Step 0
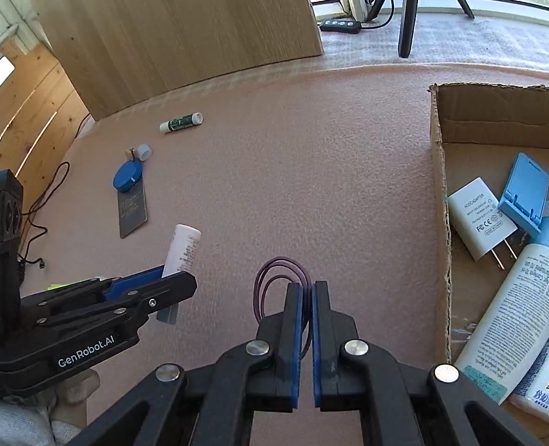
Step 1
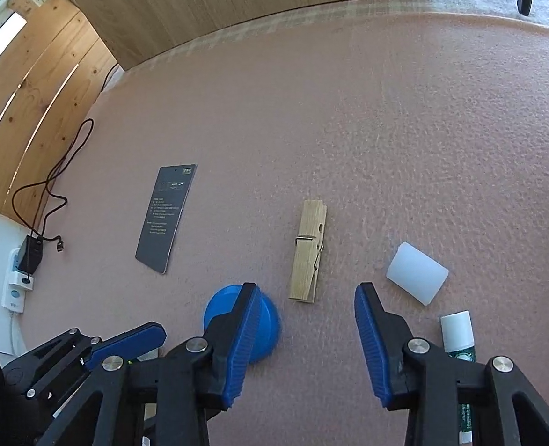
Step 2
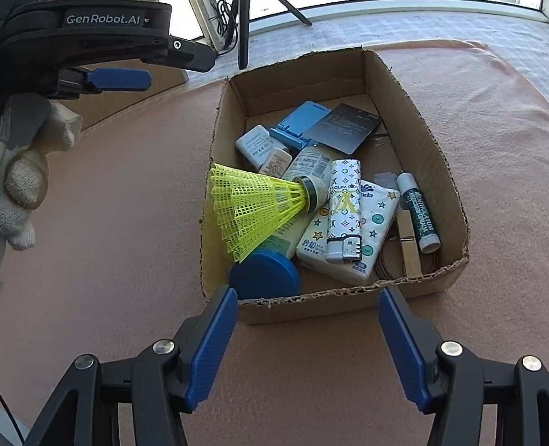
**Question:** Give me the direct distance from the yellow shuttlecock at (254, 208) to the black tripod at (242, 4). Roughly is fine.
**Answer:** 407 millimetres

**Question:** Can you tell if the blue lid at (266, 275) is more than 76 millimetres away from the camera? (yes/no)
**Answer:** yes

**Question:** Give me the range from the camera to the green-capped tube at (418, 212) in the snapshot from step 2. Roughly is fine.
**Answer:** 197 millimetres

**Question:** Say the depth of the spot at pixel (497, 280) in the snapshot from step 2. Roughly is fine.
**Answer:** 174 millimetres

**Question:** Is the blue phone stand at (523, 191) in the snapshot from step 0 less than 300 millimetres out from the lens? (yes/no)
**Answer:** yes

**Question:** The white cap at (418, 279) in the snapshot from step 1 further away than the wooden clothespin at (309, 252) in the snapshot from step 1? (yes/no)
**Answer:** no

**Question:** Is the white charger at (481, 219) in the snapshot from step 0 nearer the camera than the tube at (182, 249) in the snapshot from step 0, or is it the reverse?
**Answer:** the white charger

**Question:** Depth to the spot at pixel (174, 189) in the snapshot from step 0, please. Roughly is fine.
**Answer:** 320 millimetres

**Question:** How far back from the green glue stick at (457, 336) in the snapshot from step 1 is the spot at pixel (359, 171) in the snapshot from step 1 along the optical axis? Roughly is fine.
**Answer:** 68 millimetres

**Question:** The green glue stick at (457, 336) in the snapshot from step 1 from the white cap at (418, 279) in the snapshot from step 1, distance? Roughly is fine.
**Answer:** 37 millimetres

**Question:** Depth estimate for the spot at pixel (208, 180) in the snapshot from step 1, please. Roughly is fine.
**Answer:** 235 millimetres

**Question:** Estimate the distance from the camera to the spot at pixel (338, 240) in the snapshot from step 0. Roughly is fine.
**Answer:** 218 millimetres

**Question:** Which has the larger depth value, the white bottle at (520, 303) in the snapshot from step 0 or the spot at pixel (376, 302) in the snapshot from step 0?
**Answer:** the spot at pixel (376, 302) in the snapshot from step 0

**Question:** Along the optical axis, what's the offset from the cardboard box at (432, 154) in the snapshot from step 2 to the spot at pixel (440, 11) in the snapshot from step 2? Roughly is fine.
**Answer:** 248 millimetres

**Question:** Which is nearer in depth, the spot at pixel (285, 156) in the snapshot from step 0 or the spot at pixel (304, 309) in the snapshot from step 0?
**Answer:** the spot at pixel (304, 309) in the snapshot from step 0

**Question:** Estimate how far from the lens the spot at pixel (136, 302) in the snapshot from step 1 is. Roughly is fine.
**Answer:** 231 millimetres

